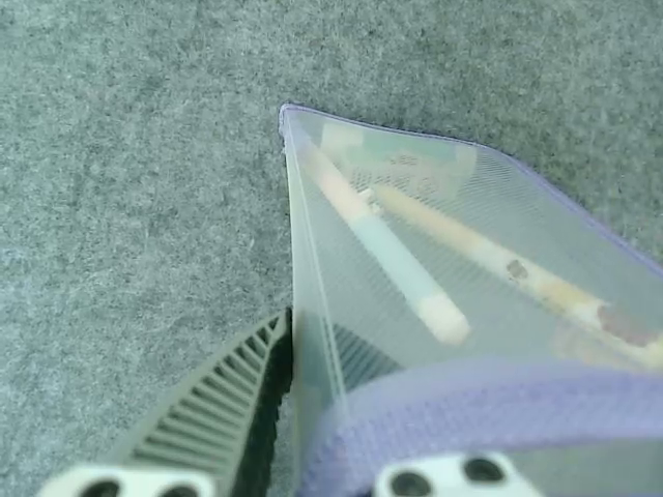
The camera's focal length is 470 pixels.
### What's the depth of the spot at pixel (x=44, y=281) in this frame?
A. 222 mm
B. 124 mm
C. 399 mm
A

### I'm wondering how far the spot at pixel (x=493, y=98) is from the spot at pixel (x=127, y=241).
A. 931 mm
B. 91 mm
C. 429 mm
D. 197 mm
D

### At what distance from the camera does the spot at pixel (x=168, y=340) appear?
A. 520 mm
B. 237 mm
B

